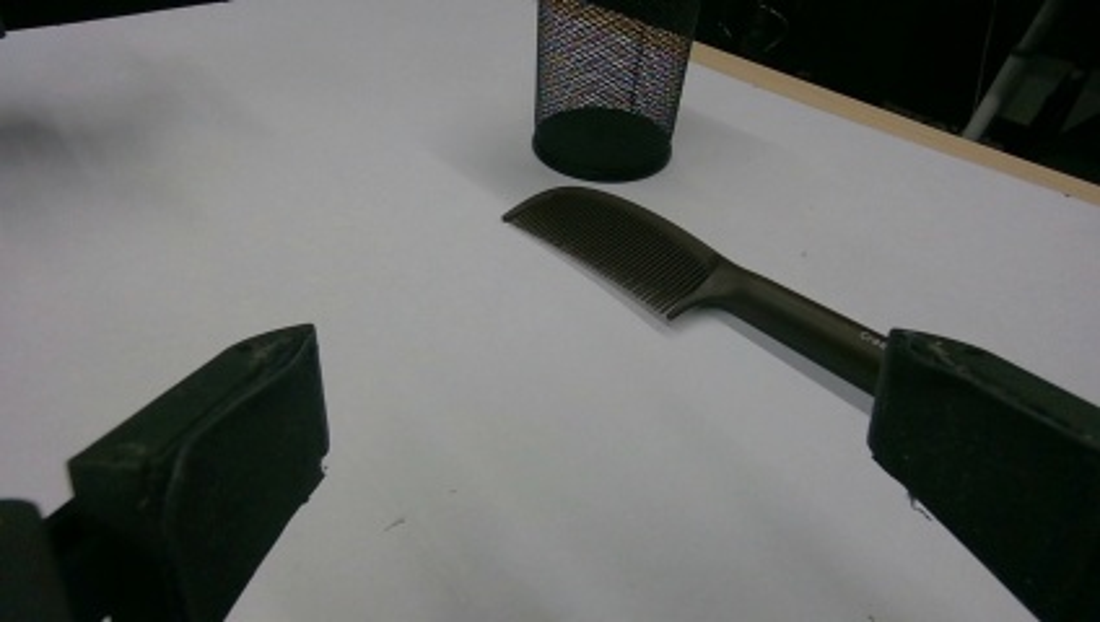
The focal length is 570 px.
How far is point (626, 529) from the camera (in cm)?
17.0
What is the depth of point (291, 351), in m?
0.075
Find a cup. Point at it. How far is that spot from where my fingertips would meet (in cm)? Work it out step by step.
Where the fingertips would meet: pixel (593, 343), depth ≈ 11.2 cm
Cup: pixel (613, 42), depth ≈ 26.3 cm
Ahead = object depth − fingertip depth = 26.3 − 11.2 = 15.1 cm
Right of the fingertips ≈ 2.1 cm
Down from the fingertips ≈ -13.2 cm
Straight-line distance = √(ahead² + right² + down²) = √(15.1² + 2.1² + (-13.2)²) = 20.2 cm
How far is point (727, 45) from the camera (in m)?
1.681
